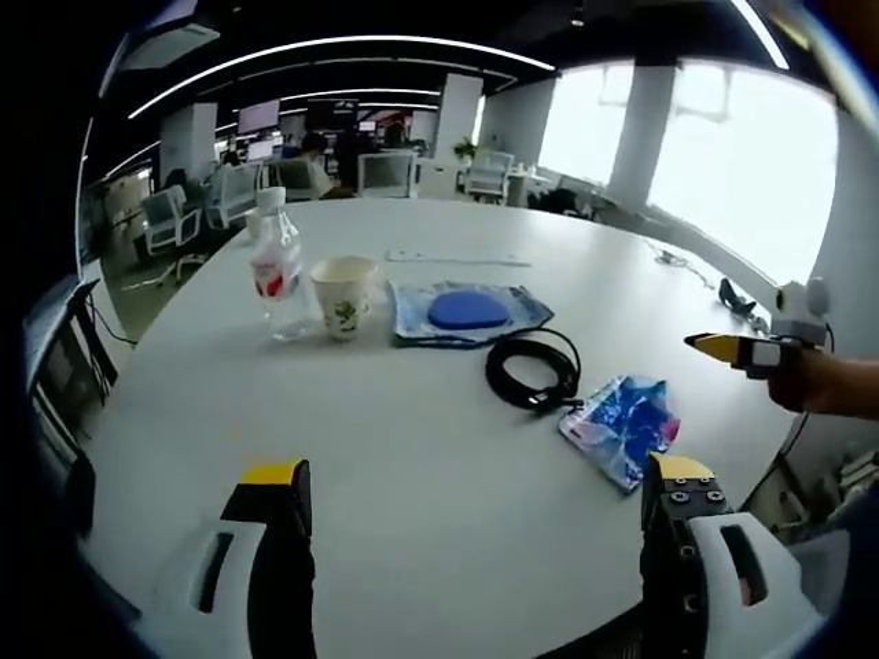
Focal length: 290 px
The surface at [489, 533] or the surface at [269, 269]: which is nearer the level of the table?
surface at [489, 533]
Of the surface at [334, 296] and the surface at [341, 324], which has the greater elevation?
surface at [334, 296]
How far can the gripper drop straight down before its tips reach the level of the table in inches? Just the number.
4
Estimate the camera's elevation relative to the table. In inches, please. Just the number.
9
